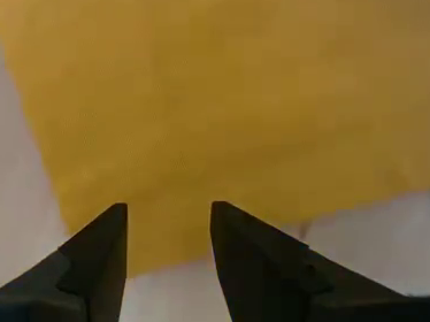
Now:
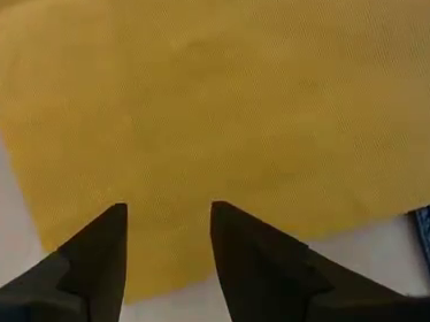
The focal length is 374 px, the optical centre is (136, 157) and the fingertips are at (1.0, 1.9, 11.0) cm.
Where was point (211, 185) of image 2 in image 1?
[233, 150]
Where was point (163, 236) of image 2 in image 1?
[181, 202]
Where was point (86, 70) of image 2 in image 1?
[108, 28]
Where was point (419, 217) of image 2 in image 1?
out of view
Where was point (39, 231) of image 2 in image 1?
[58, 195]
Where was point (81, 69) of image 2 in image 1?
[102, 27]
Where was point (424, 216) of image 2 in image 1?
out of view
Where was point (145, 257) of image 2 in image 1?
[160, 224]
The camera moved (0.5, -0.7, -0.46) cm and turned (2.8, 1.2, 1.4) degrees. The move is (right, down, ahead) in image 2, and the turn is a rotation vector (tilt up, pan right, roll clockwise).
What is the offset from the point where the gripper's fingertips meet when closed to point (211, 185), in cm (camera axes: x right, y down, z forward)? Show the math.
In image 1: (233, 150)
Lens distortion: small
With the camera's turn undone = (233, 150) rotated by (-2.8, -1.2, -1.4) degrees = (225, 166)
Shift in y = 166 − 185 = -19 px
Pixels from centre = 166 − 157 = 9 px
Depth = (focal length × move down − pixels from centre × move ahead) / shift = (374 × (-0.7) − 9 × (-0.46)) / (-19) = (-261.8 − (-4.14)) / (-19) = -257.66 / (-19) = 13.6 cm
Right of the camera = (x − centre x) × depth / focal length = (211 − 136) × 13.6 / 374 = 2.7 cm
Down from the camera = (y − centre y) × depth / focal length = (185 − 157) × 13.6 / 374 = 1.0 cm
Offset = (right, down, depth) − fingertips = (2.7, 1.0, 13.6) − (1.0, 1.9, 11.0) = (1.7, -0.9, 2.6) cm
Would closing now pinch that exact spot? no
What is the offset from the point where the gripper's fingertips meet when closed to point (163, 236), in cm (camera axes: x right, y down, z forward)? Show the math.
In image 1: (181, 202)
Lens distortion: small
With the camera's turn undone = (181, 202) rotated by (-2.8, -1.2, -1.4) degrees = (175, 220)
Shift in y = 220 − 236 = -16 px
Pixels from centre = 220 − 157 = 63 px
Depth = (focal length × move down − pixels from centre × move ahead) / shift = (374 × (-0.7) − 63 × (-0.46)) / (-16) = (-261.8 − (-28.98)) / (-16) = -232.82 / (-16) = 14.6 cm
Right of the camera = (x − centre x) × depth / focal length = (163 − 136) × 14.6 / 374 = 1.1 cm
Down from the camera = (y − centre y) × depth / focal length = (236 − 157) × 14.6 / 374 = 3.1 cm
Offset = (right, down, depth) − fingertips = (1.1, 3.1, 14.6) − (1.0, 1.9, 11.0) = (0.1, 1.2, 3.6) cm
Would closing now pinch that exact spot? no
